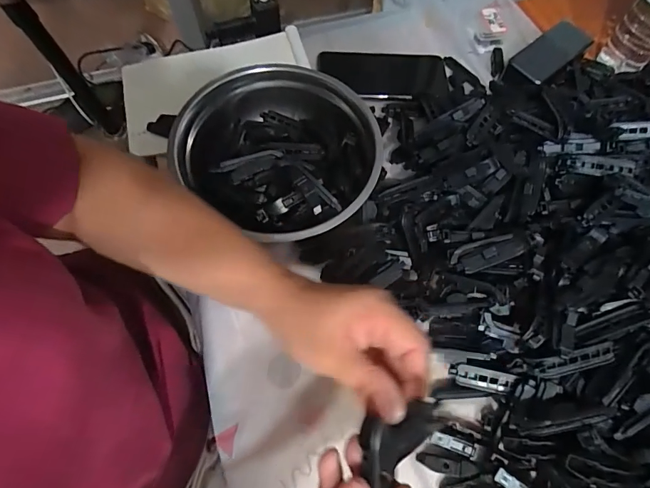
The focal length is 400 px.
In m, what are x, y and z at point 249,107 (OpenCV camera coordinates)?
(-0.082, -0.152, 0.454)

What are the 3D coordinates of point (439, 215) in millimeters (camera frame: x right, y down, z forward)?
(118, -30, 400)

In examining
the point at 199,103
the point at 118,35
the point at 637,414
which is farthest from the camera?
the point at 118,35

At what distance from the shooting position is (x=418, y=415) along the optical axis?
8.27 inches

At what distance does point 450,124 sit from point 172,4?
1.087 meters

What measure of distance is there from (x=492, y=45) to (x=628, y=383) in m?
0.460

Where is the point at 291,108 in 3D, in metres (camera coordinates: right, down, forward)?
(-0.037, -0.154, 0.458)

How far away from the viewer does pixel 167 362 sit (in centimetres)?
39.5

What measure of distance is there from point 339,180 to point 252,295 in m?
0.186

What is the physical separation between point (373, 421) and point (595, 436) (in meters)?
0.209

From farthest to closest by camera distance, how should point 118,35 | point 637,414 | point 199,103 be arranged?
point 118,35
point 199,103
point 637,414

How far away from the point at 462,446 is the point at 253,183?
1.021 ft

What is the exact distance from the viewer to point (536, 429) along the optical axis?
12.11 inches

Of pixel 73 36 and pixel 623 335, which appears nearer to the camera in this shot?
pixel 623 335

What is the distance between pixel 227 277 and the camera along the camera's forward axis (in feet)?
0.919

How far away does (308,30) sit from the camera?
556mm

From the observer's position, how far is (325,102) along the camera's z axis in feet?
1.475

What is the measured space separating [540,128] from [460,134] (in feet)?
0.291

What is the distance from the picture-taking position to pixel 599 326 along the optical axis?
30.9 cm

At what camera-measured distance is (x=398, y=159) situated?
45.5 cm

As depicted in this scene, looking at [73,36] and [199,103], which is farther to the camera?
[73,36]

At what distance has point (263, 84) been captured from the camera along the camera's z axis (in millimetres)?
448

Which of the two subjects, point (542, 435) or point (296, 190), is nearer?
point (542, 435)
